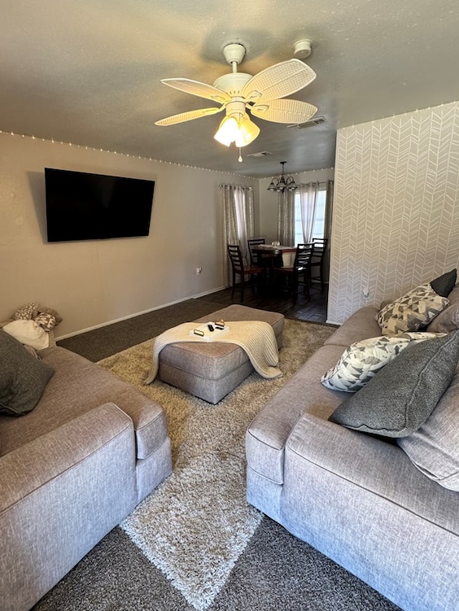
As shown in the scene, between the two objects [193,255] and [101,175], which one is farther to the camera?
[193,255]

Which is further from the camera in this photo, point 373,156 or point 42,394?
point 373,156

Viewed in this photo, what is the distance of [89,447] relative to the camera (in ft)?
3.66

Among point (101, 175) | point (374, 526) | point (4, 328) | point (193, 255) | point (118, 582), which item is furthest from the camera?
point (193, 255)

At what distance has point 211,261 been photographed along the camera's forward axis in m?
5.49

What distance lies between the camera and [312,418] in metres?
1.17

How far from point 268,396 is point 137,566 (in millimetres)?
1313

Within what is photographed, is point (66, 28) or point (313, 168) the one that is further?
point (313, 168)

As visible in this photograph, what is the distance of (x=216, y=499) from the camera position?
1.48 m

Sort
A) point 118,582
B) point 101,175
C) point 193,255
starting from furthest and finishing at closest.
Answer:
1. point 193,255
2. point 101,175
3. point 118,582

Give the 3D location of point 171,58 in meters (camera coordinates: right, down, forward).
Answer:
(-0.37, -1.56, 1.68)

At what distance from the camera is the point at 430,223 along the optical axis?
2997mm

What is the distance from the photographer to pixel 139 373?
2652mm

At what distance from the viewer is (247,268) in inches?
224

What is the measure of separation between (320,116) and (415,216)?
148 centimetres

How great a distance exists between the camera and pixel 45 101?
2.15 m

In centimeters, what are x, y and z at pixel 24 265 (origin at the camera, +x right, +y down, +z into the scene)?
(-233, -46, 312)

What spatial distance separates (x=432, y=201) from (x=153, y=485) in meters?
3.54

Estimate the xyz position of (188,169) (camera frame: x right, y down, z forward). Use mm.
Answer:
(-708, -2344, 4686)

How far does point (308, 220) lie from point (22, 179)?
5128mm

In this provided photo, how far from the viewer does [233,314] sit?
115 inches

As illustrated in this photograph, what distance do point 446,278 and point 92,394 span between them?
2687 mm

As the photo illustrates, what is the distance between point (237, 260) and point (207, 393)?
156 inches
